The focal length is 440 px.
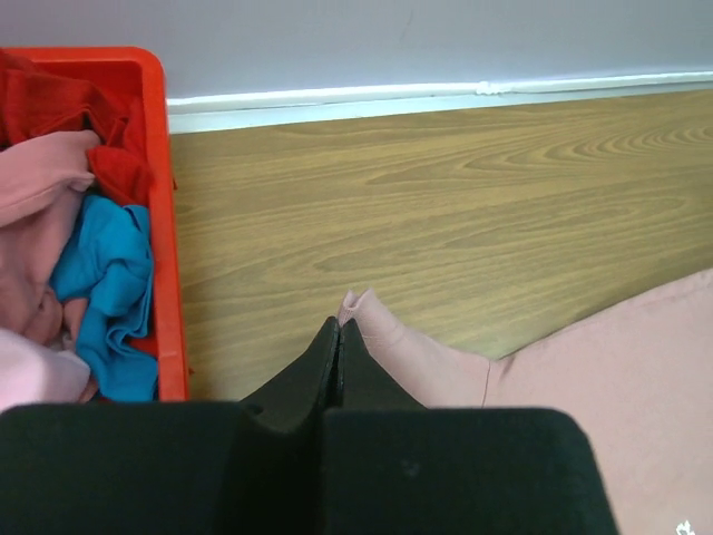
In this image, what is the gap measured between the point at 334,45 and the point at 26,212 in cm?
27.3

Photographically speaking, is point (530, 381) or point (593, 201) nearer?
point (530, 381)

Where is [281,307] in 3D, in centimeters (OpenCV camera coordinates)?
(-5.9, 2.6, 33.2)

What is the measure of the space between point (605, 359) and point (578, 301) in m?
0.053

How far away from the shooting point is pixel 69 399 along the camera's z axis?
0.736 ft

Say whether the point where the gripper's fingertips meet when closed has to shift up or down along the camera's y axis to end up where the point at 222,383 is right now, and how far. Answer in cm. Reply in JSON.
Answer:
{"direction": "down", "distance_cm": 5.9}

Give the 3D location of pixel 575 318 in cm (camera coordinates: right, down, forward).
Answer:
(18.7, 3.9, 37.5)

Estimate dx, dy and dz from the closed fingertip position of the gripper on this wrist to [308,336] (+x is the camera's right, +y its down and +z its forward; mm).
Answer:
(-32, 29, 179)

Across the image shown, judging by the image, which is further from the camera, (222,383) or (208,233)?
(208,233)

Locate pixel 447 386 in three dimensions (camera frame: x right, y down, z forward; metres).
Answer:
(0.066, 0.085, 0.327)

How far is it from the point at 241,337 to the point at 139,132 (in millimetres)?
153

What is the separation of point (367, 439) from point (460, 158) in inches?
16.22

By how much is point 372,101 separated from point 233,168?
0.152 metres

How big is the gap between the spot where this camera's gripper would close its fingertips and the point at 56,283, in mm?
180

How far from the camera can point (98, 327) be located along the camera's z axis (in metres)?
0.237

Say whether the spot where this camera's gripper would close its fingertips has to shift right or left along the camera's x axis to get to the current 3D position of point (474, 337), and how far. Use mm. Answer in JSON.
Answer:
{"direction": "right", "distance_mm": 99}

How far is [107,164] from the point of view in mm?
243

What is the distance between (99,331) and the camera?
238 millimetres

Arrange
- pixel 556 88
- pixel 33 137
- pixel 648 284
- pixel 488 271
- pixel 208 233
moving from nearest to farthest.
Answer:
pixel 33 137 < pixel 208 233 < pixel 488 271 < pixel 648 284 < pixel 556 88

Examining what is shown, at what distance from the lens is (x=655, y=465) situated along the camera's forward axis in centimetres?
34.0

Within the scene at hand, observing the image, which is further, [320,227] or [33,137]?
[320,227]

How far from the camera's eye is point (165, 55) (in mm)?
341

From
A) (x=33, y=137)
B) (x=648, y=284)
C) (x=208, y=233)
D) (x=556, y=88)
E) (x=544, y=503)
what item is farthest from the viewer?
(x=556, y=88)

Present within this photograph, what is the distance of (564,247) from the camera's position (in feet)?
1.309

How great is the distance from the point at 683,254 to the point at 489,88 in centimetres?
25.4

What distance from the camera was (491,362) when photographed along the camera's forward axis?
0.344 m

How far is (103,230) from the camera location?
223 mm
